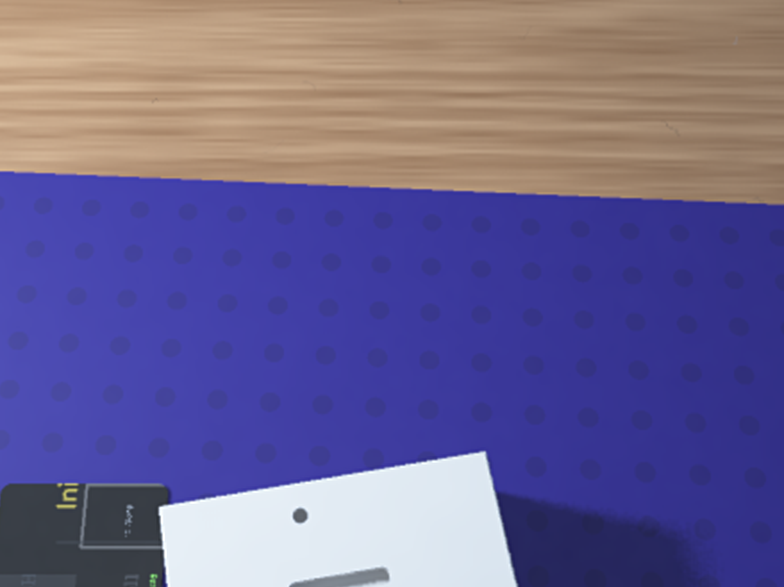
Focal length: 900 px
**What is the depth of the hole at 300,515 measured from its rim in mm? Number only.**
4

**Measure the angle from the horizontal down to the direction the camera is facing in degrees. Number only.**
65

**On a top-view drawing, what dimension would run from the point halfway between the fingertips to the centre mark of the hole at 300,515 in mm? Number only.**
45

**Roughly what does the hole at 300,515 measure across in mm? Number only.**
4

